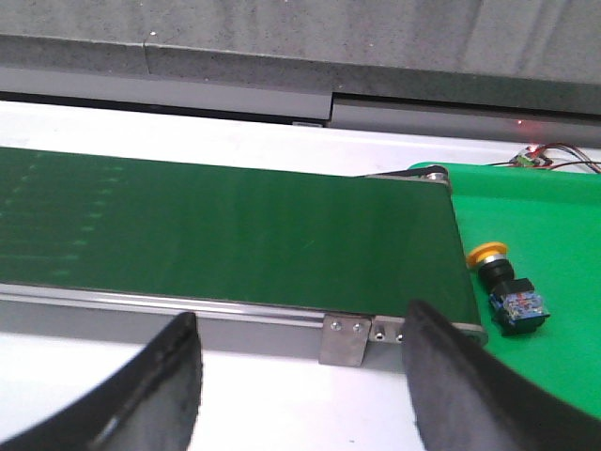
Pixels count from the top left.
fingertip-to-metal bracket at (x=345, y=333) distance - 22.7 cm.
